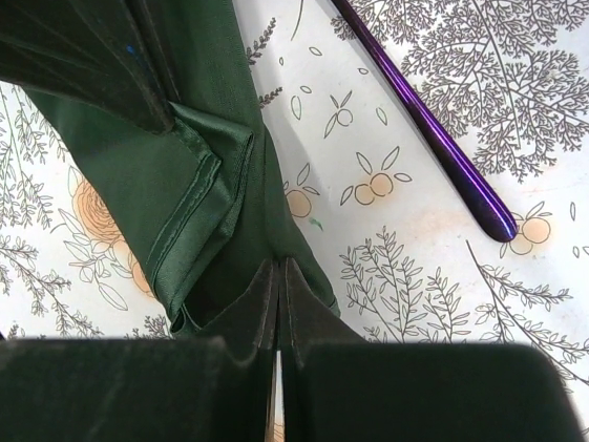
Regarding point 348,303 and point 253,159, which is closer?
point 253,159

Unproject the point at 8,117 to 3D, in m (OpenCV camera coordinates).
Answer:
(-0.151, -0.055, 0.212)

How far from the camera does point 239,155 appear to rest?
15.2cm

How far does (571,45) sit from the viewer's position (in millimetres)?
146

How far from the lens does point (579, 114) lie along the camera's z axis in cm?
15.0

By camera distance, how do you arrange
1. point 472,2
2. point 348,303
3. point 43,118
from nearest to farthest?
point 472,2, point 348,303, point 43,118

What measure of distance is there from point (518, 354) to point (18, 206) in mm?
252

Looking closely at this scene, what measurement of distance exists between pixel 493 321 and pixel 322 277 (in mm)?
72

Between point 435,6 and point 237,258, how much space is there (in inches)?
4.81

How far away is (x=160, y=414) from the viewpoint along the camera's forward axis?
0.101 ft

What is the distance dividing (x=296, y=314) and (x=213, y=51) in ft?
0.350

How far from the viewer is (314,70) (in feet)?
0.556

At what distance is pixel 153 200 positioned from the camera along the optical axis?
6.73 inches

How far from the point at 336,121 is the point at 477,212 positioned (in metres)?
0.067

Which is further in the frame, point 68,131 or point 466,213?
point 68,131

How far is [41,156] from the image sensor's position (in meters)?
0.211

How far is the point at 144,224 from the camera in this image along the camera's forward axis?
17.1 centimetres

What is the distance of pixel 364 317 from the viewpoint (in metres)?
0.183

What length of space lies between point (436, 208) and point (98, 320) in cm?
18.1

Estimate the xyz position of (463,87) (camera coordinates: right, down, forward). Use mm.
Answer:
(64, -51, 157)

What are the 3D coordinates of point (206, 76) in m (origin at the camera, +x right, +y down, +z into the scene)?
(-0.033, -0.054, 0.153)

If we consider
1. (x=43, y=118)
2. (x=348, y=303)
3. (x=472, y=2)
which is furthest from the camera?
(x=43, y=118)

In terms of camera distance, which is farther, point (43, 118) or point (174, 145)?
point (43, 118)
